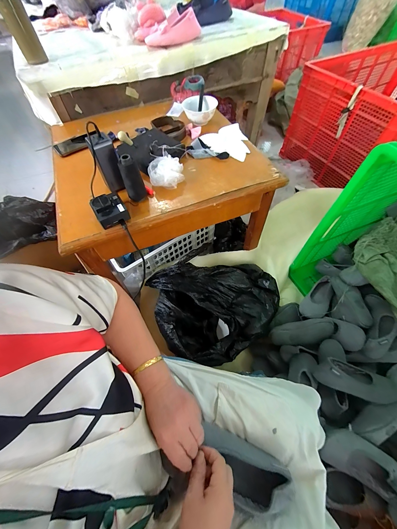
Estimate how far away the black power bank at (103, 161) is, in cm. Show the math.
Opposite edges: (95, 131), (121, 190)
True span ≈ 16.3 cm
Apparent span = √((121 - 95)² + (190 - 131)²) = 64 px
Focal length ≈ 210 px
Distance = focal length × true span / apparent span = 210 × 16.3 / 64 = 53.5 cm
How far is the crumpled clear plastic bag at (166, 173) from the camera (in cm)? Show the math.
Opposite edges: (147, 171), (182, 171)
True span ≈ 9.6 cm
Apparent span = 182 - 147 = 35 px
Distance = focal length × true span / apparent span = 210 × 9.6 / 35 = 57.6 cm
